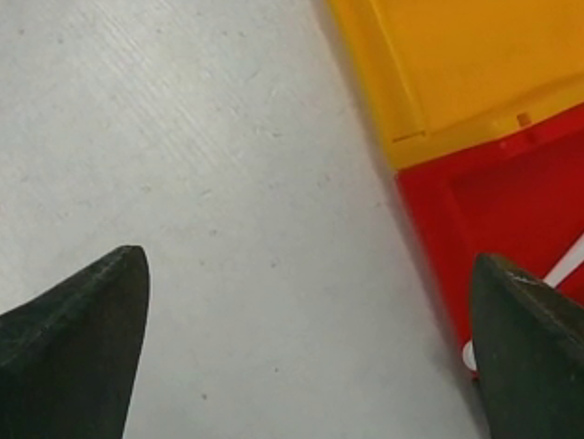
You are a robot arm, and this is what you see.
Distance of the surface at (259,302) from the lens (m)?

0.410 m

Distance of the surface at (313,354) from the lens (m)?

0.416 m

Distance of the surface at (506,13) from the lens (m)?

0.432 m

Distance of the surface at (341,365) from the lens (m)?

0.419 m

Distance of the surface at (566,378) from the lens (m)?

0.093 m

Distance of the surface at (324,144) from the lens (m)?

0.416 m

